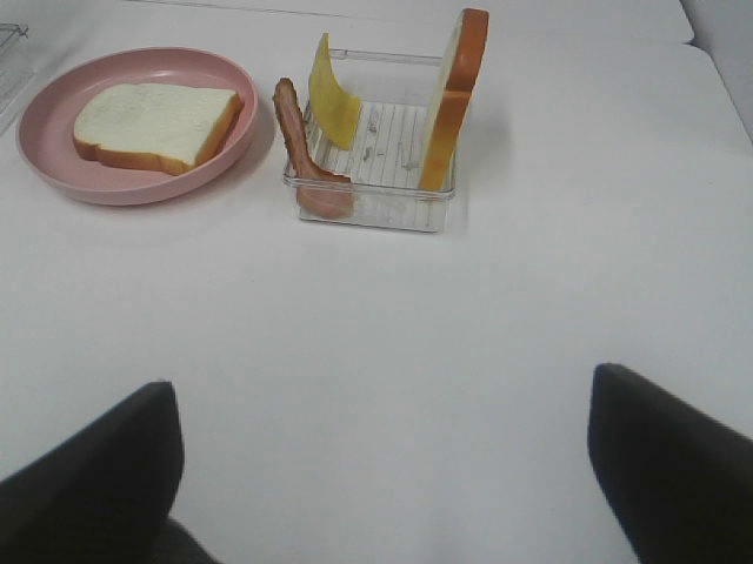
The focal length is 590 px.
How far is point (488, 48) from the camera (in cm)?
65.5
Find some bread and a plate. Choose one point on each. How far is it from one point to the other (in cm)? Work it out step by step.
Bread: pixel (150, 126), depth ≈ 51.4 cm
Plate: pixel (45, 123), depth ≈ 53.4 cm
Difference across the image ≈ 10.1 cm
Depth difference = 53.4 − 51.4 = 2.0 cm
Total distance = √(difference across the image² + depth difference²) = √(10.1² + 2.0²) = 10.3 cm
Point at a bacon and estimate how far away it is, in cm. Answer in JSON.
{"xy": [331, 205], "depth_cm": 46.5}
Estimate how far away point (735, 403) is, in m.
0.386
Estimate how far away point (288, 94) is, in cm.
44.6
